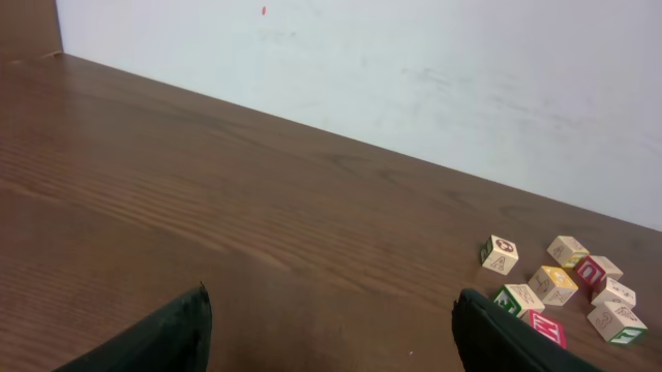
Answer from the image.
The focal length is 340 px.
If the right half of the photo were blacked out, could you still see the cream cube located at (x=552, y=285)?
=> no
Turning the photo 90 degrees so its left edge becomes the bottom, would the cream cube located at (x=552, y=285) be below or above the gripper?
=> above
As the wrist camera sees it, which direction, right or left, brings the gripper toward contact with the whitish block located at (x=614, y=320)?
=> right
